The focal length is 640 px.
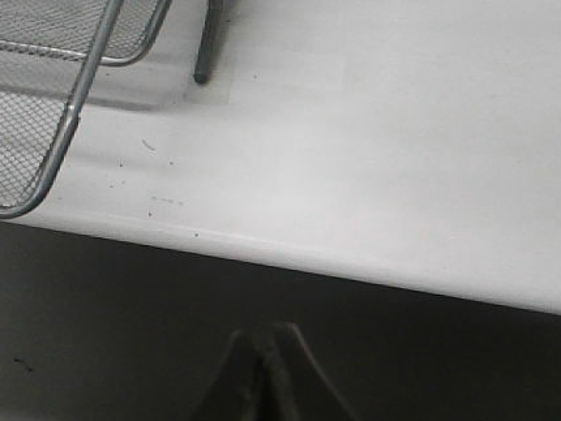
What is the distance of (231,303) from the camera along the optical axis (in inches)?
40.89

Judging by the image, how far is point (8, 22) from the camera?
44.9cm

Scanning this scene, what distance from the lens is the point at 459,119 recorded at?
42.4 cm

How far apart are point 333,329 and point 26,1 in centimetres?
72.0

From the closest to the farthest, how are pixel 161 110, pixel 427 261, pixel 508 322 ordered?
pixel 427 261, pixel 161 110, pixel 508 322

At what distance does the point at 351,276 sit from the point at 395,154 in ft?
0.283

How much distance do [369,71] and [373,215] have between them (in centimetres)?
10.9

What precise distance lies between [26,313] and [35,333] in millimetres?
41

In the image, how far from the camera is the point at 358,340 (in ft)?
3.426

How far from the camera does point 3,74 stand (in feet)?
1.431

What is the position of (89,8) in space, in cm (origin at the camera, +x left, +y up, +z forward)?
(13.6, 14.4, 45.3)

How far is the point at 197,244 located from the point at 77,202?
8.0 cm

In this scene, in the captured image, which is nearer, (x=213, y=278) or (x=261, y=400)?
(x=261, y=400)

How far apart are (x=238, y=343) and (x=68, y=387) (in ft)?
3.609

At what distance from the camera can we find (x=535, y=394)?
3.437ft

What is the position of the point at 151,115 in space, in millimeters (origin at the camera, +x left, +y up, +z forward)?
(85, 63, 423)

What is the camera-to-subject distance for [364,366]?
1.074 metres

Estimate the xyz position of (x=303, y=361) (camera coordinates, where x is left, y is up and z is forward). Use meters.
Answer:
(-0.003, -0.023, 0.097)

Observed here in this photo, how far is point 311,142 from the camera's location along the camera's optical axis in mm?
416

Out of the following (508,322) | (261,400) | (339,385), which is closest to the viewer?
(261,400)

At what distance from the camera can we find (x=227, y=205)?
15.58 inches

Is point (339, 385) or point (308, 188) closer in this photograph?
point (308, 188)

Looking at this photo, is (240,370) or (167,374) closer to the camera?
(240,370)
